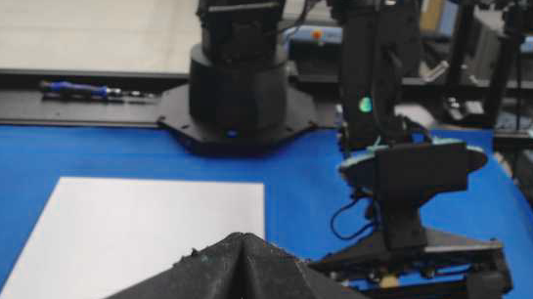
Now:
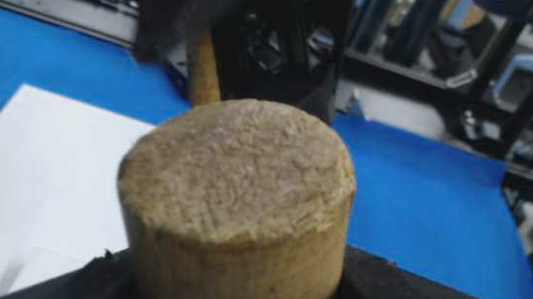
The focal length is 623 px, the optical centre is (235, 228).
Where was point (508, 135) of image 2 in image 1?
[488, 106]
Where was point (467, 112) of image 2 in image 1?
[451, 99]
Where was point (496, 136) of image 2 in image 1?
[480, 110]
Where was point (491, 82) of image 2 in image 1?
[463, 66]
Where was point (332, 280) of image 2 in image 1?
moved
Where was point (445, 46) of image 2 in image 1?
[439, 53]
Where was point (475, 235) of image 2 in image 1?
[476, 196]
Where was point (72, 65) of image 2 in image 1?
[97, 153]
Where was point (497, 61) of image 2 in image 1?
[461, 47]
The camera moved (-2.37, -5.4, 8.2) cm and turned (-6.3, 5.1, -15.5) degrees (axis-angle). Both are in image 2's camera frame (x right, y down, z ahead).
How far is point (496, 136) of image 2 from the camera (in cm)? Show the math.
Match in image 1: (480, 110)
Lens distortion: small
Without the rotation = (480, 110) rotated by (6.3, -5.1, 15.5) degrees = (454, 106)
Parallax in x = 454 - 496 = -42 px
Pixels from centre = 454 - 235 = 219 px
Depth = (focal length * move right - pixels from centre * move ahead) / parallax = (623 * (-2.37) - 219 * 8.2) / (-42) = (-1476.51 - 1795.8) / (-42) = -3272.31 / (-42) = 77.9 cm
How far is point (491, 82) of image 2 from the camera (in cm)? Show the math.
Match in image 1: (463, 66)
Lens distortion: small
Without the rotation = (463, 66) rotated by (6.3, -5.1, 15.5) degrees = (452, 58)
Parallax in x = 452 - 491 = -39 px
Pixels from centre = 452 - 235 = 217 px
Depth = (focal length * move right - pixels from centre * move ahead) / parallax = (623 * (-2.37) - 217 * 8.2) / (-39) = (-1476.51 - 1779.4) / (-39) = -3255.91 / (-39) = 83.5 cm
